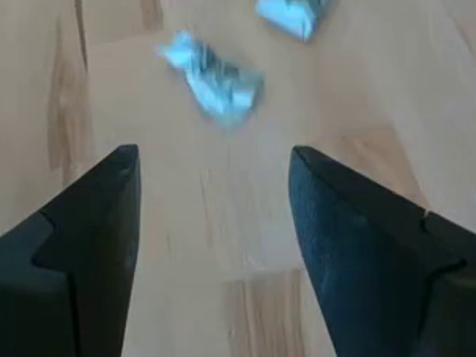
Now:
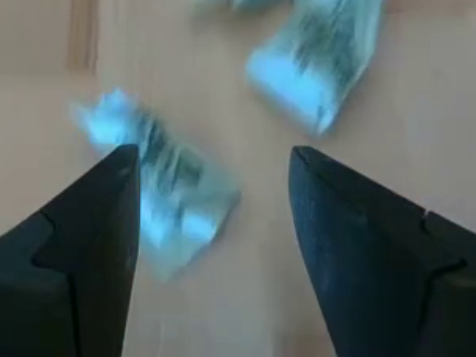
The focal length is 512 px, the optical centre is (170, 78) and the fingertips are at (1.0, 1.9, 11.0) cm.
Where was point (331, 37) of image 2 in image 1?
out of view
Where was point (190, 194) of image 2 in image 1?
[235, 82]
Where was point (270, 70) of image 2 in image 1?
[270, 8]
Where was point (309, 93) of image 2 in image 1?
[295, 17]
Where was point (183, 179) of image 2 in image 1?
[230, 74]
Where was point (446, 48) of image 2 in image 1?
out of view
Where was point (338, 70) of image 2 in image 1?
[311, 0]
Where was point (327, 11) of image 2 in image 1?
out of view
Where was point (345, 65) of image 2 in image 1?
out of view
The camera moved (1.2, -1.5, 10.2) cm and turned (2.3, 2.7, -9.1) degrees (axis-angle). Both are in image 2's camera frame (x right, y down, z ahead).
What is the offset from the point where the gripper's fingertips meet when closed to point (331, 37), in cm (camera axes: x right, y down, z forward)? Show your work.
In image 1: out of view, so can't triangulate
Estimated depth ≈ 15.6 cm
Right of the camera = (x - centre x) × depth / focal length = (331 - 170) × 15.6 / 512 = 4.9 cm
Down from the camera = (y - centre y) × depth / focal length = (37 - 78) × 15.6 / 512 = -1.2 cm
From the fingertips = (right, down, depth) - fingertips = (4.9, -1.2, 15.6) - (1.0, 1.9, 11.0) = (3.9, -3.1, 4.6) cm
Between the fingers? no
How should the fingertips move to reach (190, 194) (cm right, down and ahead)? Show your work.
In image 1: (235, 82)
Lens distortion: small
With the camera's turn undone = (235, 82) rotated by (-2.3, -2.7, 9.1) degrees = (208, 111)
Disparity in y = 111 - 194 = -83 px
Pixels from centre = 111 - 78 = 33 px
Depth = (focal length × move down - pixels from centre × move ahead) / disparity = (512 × (-1.5) - 33 × 10.2) / (-83) = (-768 - 336.6) / (-83) = -1104.6 / (-83) = 13.3 cm
Right of the camera = (x - centre x) × depth / focal length = (190 - 170) × 13.3 / 512 = 0.5 cm
Down from the camera = (y - centre y) × depth / focal length = (194 - 78) × 13.3 / 512 = 3.0 cm
From the fingertips = (right, down, depth) - fingertips = (0.5, 3.0, 13.3) - (1.0, 1.9, 11.0) = (-0.5, 1.1, 2.3) cm
Between the fingers? no
